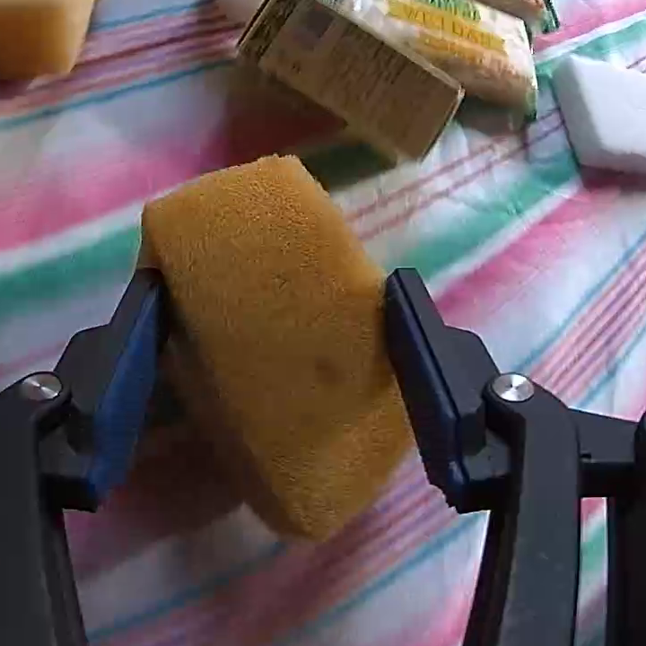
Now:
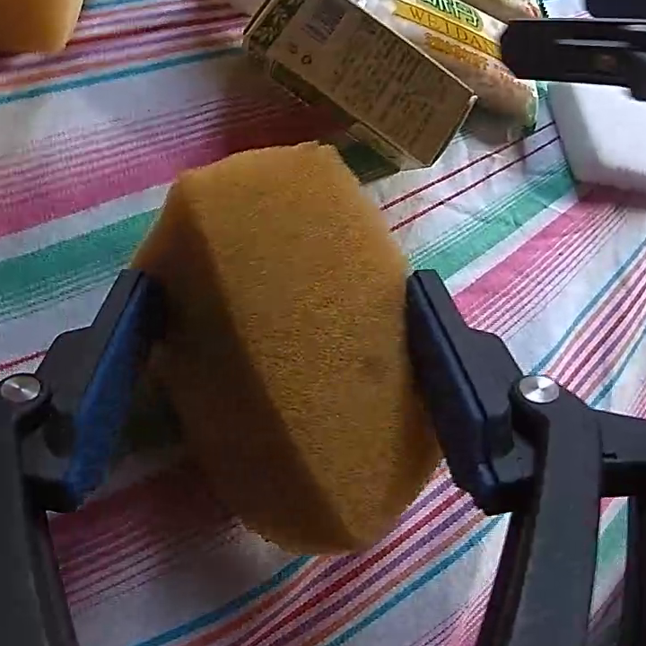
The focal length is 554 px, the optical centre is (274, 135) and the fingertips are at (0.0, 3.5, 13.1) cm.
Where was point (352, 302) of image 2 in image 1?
[311, 310]
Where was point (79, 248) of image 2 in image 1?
[96, 252]
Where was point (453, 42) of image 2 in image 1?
[448, 38]
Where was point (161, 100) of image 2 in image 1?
[165, 113]
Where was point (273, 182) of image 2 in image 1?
[234, 200]
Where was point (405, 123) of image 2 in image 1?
[393, 123]
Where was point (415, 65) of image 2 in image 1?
[401, 67]
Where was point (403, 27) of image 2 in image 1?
[395, 28]
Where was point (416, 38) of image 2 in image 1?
[407, 38]
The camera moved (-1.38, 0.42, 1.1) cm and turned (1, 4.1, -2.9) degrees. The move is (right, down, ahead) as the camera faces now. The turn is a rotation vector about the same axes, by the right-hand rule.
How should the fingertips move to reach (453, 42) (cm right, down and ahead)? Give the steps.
In image 1: (448, 38)
Lens distortion: small
Corrected for the turn = (448, 38) rotated by (-1, -4.1, 2.9) degrees = (409, 57)
Shift in x = 409 - 453 = -44 px
Pixels from centre = 409 - 274 = 135 px
Depth = (focal length * move right - pixels from centre * move ahead) / shift = (554 * (-1.38) - 135 * 1.1) / (-44) = (-764.52 - 148.5) / (-44) = -913.02 / (-44) = 20.8 cm
Right of the camera ≈ 7.0 cm
Down from the camera ≈ -3.7 cm
From the fingertips = (right, down, depth) - fingertips = (7.0, -3.7, 20.8) - (0.0, 3.5, 13.1) = (7.0, -7.2, 7.7) cm
Between the fingers? no
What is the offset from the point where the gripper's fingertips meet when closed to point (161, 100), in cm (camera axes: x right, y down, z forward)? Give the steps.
In image 1: (165, 113)
Lens distortion: small
Corrected for the turn = (165, 113) rotated by (-1, -4.1, 2.9) degrees = (124, 116)
Shift in x = 124 - 161 = -37 px
Pixels from centre = 124 - 274 = -150 px
Depth = (focal length * move right - pixels from centre * move ahead) / shift = (554 * (-1.38) - (-150) * 1.1) / (-37) = (-764.52 - (-165)) / (-37) = -599.52 / (-37) = 16.2 cm
Right of the camera = (x - centre x) * depth / focal length = (161 - 274) * 16.2 / 554 = -3.3 cm
Down from the camera = (y - centre y) * depth / focal length = (100 - 135) * 16.2 / 554 = -1.0 cm
From the fingertips = (right, down, depth) - fingertips = (-3.3, -1.0, 16.2) - (0.0, 3.5, 13.1) = (-3.3, -4.5, 3.1) cm
Between the fingers? no
